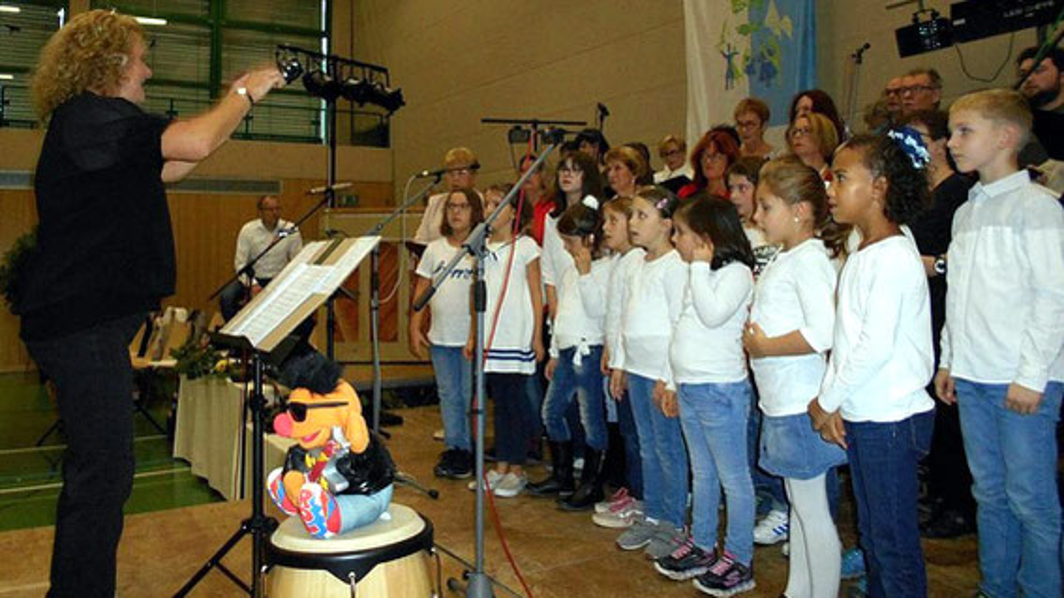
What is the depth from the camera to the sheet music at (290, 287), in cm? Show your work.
Edges: (249, 346), (361, 236)
Physical span parallel to the image plane ≈ 37.4 cm
Apparent span = √((361 − 249)² + (346 − 236)²) = 157 px
Focal length ≈ 860 px
Depth = focal length × physical span / apparent span = 860 × 37.4 / 157 = 204.9 cm
